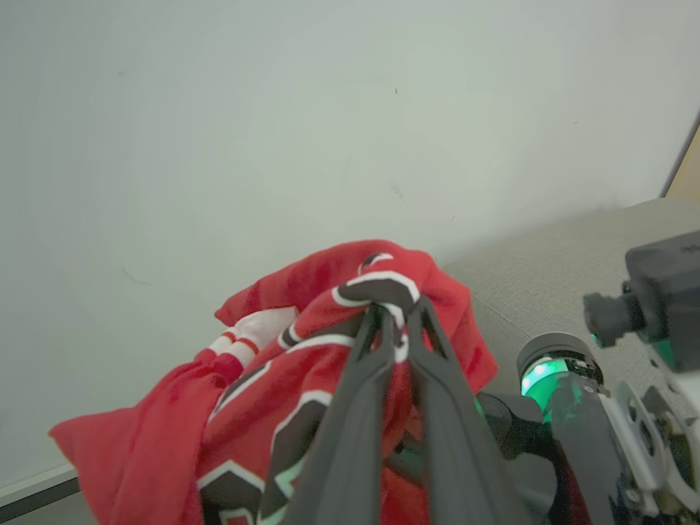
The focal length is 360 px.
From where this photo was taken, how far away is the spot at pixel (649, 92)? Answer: 0.842m
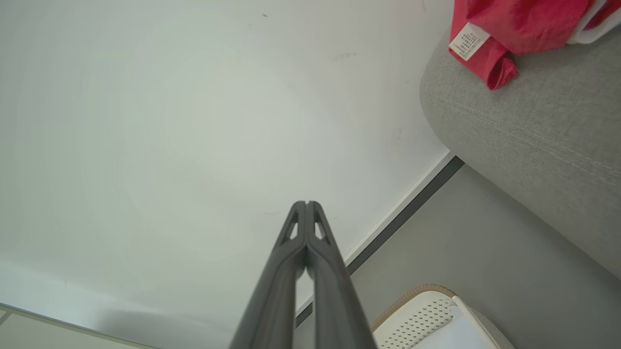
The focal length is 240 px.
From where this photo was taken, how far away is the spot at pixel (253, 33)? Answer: 0.450m
